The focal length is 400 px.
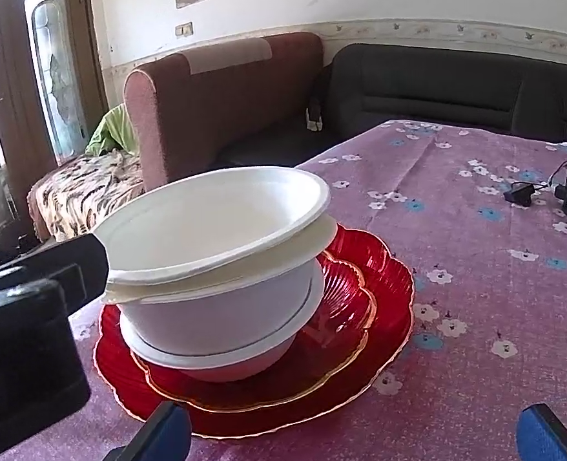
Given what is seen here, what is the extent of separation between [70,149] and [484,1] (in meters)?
3.016

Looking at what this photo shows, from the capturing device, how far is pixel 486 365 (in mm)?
216

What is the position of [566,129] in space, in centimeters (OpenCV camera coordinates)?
(95.4, -39.6, 110.0)

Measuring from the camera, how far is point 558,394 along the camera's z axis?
0.182 metres

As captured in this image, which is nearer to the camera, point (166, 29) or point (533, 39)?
point (533, 39)

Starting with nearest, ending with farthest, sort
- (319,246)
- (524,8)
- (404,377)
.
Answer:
(319,246)
(404,377)
(524,8)

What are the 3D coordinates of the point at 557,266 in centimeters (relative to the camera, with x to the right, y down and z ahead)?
(23.6, 2.4, 28.4)

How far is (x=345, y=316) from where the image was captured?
0.249 metres

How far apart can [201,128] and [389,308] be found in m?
1.289

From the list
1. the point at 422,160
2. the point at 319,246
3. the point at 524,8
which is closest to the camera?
the point at 319,246

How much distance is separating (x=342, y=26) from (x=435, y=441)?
76.73 inches

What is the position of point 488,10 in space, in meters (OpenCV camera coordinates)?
(0.800, -0.977, 1.333)

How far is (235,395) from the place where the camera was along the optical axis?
19.9 cm

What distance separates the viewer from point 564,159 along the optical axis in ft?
1.640

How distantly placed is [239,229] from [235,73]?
51.63 inches

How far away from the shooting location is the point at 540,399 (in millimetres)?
184

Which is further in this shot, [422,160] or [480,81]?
[480,81]

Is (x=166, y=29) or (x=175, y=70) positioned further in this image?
(x=166, y=29)

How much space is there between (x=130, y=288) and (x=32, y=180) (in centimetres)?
311.8

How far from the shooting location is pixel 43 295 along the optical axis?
0.172 feet

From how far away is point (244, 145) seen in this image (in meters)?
1.496

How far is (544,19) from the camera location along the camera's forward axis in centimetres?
120.3

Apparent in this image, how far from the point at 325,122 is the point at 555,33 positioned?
1.060 m
